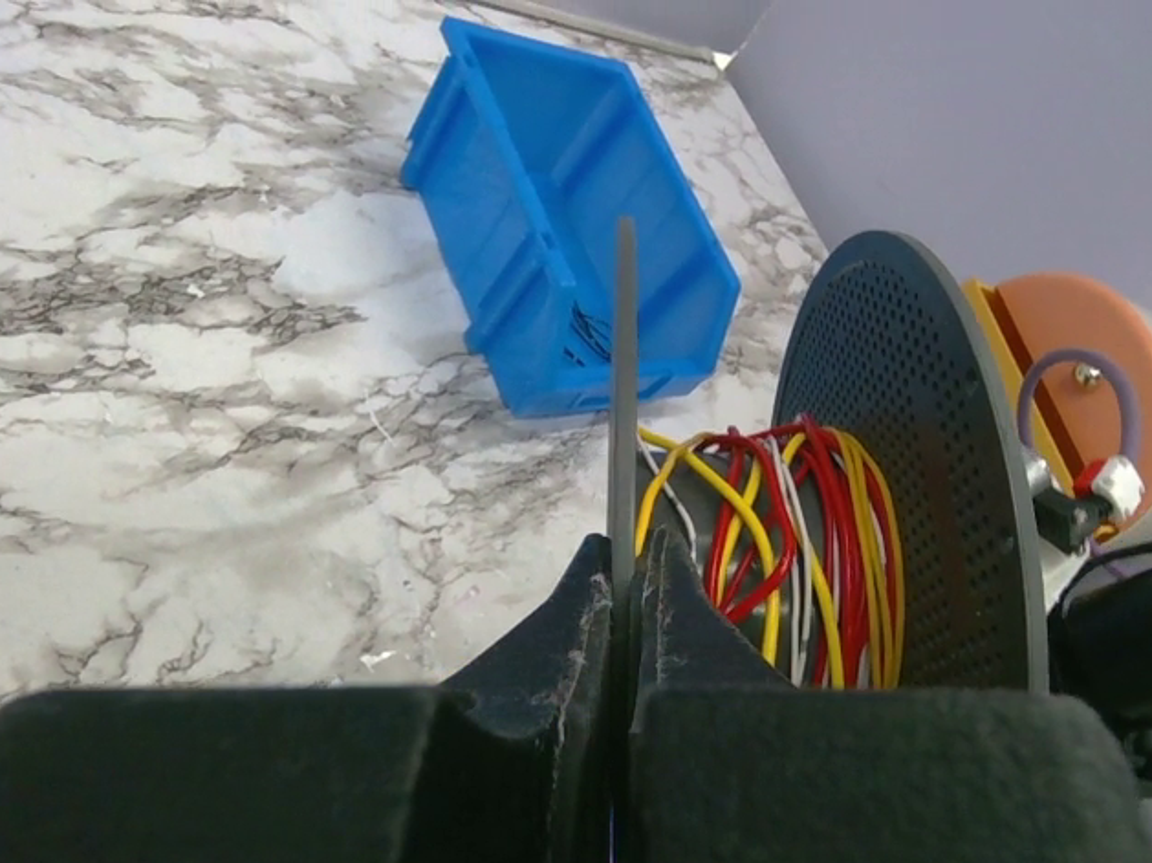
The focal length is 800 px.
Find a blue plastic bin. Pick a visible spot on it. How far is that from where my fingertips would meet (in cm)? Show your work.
Where the fingertips would meet: at (636, 550), depth ≈ 14.9 cm
Blue plastic bin: at (510, 178), depth ≈ 45.8 cm
Forward = object depth - fingertip depth = 45.8 - 14.9 = 30.9 cm
Right of the fingertips ≈ -8.9 cm
Down from the fingertips ≈ -17.6 cm
Total distance = sqrt(forward^2 + right^2 + down^2) = sqrt(30.9^2 + (-8.9)^2 + (-17.6)^2) = 36.7 cm
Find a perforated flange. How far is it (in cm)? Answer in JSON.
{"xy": [887, 367], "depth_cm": 17.4}
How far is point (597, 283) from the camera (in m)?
0.620
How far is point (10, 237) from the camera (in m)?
0.385
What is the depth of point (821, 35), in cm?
89.9
